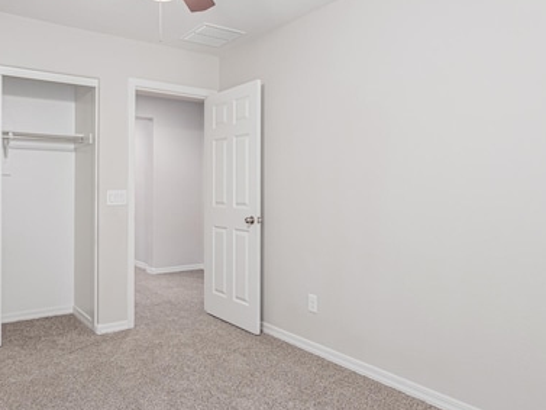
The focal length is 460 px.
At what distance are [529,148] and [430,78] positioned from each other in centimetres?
67

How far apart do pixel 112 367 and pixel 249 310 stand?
1.23 metres

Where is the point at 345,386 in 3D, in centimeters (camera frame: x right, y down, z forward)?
(43, 111, 292)

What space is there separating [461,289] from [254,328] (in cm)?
177

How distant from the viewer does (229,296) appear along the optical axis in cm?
409

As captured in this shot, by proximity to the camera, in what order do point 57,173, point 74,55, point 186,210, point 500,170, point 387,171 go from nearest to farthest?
point 500,170 < point 387,171 < point 74,55 < point 57,173 < point 186,210

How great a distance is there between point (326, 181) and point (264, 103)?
986mm

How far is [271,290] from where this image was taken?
3852 millimetres

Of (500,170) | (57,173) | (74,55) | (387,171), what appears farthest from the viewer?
(57,173)

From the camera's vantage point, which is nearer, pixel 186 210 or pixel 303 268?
pixel 303 268

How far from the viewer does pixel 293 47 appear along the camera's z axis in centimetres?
360

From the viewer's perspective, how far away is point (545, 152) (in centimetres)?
229

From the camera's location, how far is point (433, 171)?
2.73 m

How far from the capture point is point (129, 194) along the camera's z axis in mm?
3852

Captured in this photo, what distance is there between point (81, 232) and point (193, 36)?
2013 mm

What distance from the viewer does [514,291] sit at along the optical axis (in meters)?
2.40

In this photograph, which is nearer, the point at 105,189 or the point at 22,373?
the point at 22,373

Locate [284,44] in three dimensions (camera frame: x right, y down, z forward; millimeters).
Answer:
(79, -1278, 3680)

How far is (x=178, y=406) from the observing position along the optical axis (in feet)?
8.32

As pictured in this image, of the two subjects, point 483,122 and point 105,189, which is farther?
point 105,189

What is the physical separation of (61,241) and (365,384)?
297 cm

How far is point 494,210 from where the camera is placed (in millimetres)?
2468

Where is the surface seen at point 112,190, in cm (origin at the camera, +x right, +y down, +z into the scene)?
(-136, -12, 376)
